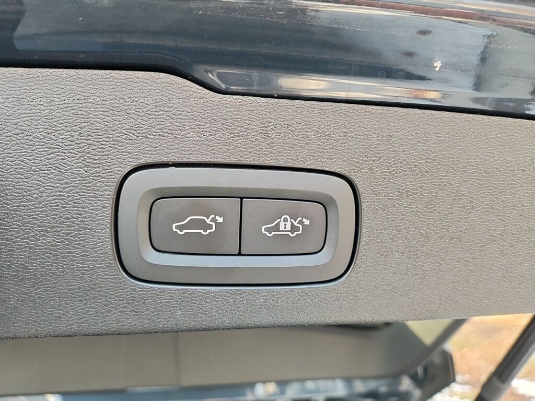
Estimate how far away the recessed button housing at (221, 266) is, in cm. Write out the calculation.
Opposite edges: (116, 225), (355, 225)
Real span ≈ 9.4 cm
Apparent span = 355 - 116 = 239 px
Focal length ≈ 390 px
Depth = focal length * real span / apparent span = 390 * 9.4 / 239 = 15.3 cm
